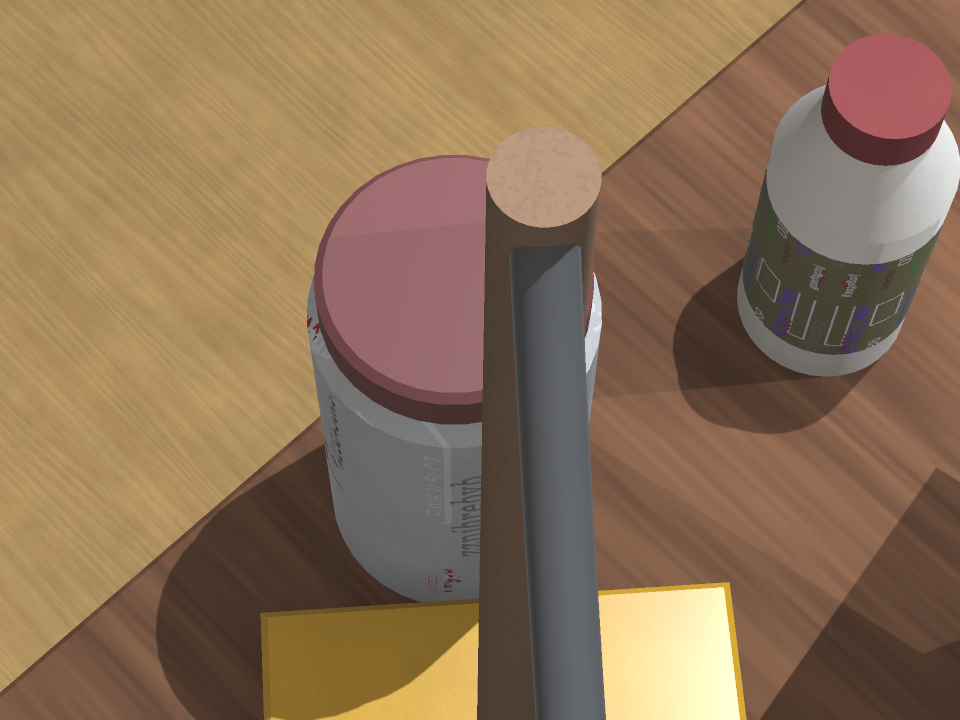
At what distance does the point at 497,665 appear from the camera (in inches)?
19.70

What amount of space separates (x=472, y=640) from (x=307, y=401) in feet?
2.778

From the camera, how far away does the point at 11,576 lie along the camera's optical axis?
1.386 meters

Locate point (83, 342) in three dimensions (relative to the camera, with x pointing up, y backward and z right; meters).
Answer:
(0.011, -1.453, -0.256)

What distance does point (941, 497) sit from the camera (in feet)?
2.072

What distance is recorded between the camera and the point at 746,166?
0.676m

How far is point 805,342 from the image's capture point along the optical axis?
62.9 centimetres

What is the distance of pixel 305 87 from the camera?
153.4cm

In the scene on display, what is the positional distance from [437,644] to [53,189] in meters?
0.962

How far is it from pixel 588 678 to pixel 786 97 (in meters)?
0.390

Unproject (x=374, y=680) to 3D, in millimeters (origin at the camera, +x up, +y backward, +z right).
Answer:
(-84, -593, -28)

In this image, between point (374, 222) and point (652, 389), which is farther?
point (652, 389)

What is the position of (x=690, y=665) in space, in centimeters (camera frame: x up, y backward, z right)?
(-8.1, -59.5, 5.6)

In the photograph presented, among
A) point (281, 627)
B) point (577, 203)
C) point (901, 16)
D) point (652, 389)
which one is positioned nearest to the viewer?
point (577, 203)

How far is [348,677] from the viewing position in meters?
0.593

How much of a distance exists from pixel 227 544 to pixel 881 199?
0.203 m

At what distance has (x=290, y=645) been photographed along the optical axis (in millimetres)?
597

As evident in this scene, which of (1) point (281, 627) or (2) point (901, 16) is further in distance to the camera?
(2) point (901, 16)

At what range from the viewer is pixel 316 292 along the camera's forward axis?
0.505 m

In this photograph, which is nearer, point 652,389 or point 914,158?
point 914,158

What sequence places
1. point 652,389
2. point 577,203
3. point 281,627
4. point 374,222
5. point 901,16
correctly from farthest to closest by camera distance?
1. point 901,16
2. point 652,389
3. point 281,627
4. point 374,222
5. point 577,203

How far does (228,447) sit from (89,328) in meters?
0.125

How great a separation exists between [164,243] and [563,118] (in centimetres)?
28.1
